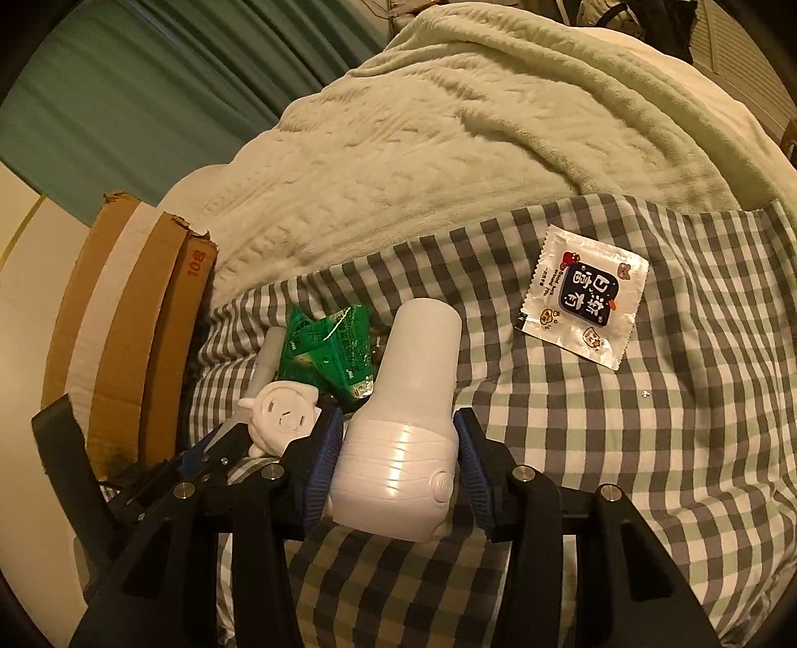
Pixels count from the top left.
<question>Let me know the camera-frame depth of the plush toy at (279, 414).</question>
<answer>It's 0.162 m away.</answer>
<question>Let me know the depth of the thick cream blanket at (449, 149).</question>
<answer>It's 0.199 m away.</answer>
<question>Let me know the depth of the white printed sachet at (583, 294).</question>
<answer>It's 0.139 m away.</answer>
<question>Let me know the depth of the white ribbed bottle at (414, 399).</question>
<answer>It's 0.101 m away.</answer>
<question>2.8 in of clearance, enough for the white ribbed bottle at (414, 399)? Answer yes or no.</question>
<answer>yes</answer>
